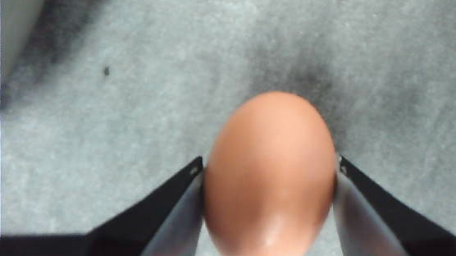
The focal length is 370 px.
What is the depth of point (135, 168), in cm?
15.3
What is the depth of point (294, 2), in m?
0.145
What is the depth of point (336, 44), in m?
0.143
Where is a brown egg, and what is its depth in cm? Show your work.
Pixel: (271, 170)
Edges: (204, 182), (334, 182)
Span in the image = 334 − 204 = 130 px
Physical span ≈ 3.9 cm
Distance = focal length × physical span ÷ span in the image = 370 × 3.9 ÷ 130 = 11.1 cm
